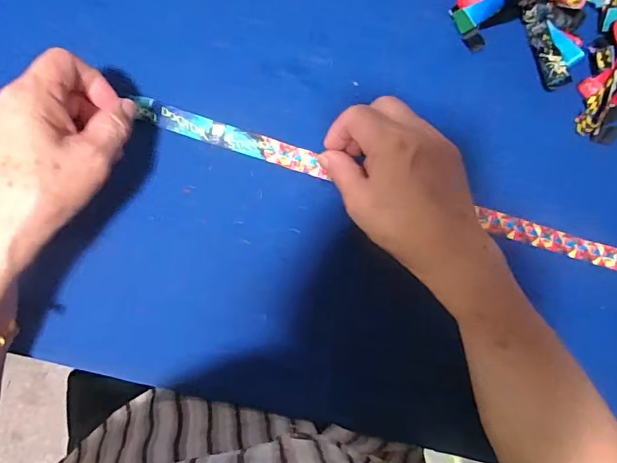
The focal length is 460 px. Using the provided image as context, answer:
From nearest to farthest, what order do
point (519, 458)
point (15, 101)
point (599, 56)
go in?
point (15, 101) → point (519, 458) → point (599, 56)

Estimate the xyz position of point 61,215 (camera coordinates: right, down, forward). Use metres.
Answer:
(-0.153, -0.010, 0.284)

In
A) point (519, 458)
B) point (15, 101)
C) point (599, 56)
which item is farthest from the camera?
point (599, 56)

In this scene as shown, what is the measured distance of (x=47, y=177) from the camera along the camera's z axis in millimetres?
271

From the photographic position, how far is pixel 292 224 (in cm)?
38.6

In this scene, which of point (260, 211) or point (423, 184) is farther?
point (260, 211)

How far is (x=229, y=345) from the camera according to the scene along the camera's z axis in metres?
0.384

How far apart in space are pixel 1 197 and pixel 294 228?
0.205m

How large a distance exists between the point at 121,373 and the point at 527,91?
443mm

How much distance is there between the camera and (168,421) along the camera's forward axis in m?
0.369

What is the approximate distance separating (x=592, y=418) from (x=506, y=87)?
0.293m

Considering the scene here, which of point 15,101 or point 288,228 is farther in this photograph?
point 288,228

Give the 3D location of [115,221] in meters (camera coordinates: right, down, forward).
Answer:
(-0.156, -0.008, 0.373)

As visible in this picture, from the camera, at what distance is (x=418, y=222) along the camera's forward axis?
11.61 inches

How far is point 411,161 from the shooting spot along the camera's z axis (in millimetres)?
297

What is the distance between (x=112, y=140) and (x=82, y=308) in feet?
0.467

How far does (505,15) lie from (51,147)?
391 mm

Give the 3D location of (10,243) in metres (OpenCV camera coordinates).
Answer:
(-0.175, 0.007, 0.270)

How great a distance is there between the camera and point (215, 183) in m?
0.386

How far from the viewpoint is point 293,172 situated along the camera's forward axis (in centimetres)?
39.3

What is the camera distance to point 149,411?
1.254 feet

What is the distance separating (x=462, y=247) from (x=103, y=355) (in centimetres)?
28.5

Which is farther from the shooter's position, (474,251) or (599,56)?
(599,56)
